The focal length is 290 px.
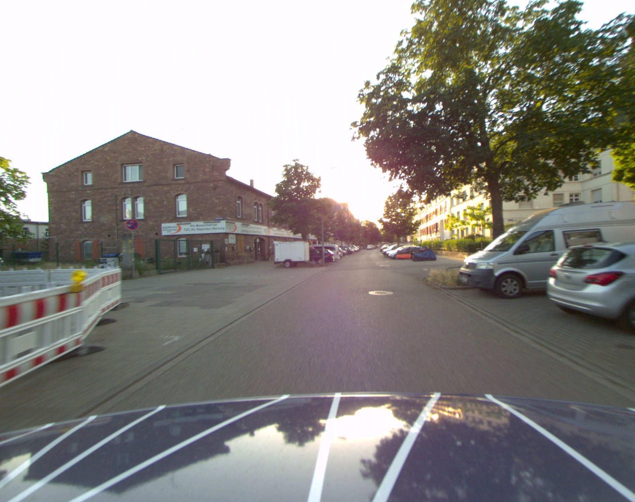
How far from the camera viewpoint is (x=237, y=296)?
432 inches

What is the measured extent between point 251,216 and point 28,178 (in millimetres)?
26412

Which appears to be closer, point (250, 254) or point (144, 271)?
point (144, 271)

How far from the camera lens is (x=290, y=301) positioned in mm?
9487

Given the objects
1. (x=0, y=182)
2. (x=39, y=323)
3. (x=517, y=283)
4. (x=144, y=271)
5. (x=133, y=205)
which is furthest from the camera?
(x=0, y=182)

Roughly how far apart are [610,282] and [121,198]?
3257cm

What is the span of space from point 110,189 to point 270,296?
25200 millimetres

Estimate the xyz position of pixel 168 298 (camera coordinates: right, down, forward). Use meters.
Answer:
(-5.32, 1.70, 11.01)

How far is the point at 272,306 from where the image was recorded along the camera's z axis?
8839 mm

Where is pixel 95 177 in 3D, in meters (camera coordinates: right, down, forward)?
(-20.14, -6.75, 28.26)

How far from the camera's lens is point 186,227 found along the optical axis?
85.5ft

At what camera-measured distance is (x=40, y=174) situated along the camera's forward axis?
95.6 feet

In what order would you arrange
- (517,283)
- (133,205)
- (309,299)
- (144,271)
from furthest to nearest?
(133,205) → (144,271) → (309,299) → (517,283)

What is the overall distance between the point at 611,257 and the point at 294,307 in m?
6.89

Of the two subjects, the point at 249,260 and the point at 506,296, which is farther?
the point at 249,260

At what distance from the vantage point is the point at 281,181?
25706 millimetres

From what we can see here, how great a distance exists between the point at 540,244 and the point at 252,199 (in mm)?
26521

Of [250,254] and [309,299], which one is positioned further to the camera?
[250,254]

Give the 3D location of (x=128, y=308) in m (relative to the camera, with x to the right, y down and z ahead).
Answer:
(-5.66, 1.72, 9.32)

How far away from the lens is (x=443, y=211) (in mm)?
61090

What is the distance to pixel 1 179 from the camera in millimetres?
37058

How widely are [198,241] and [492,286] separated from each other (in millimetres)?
23812

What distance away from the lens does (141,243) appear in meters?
27.2
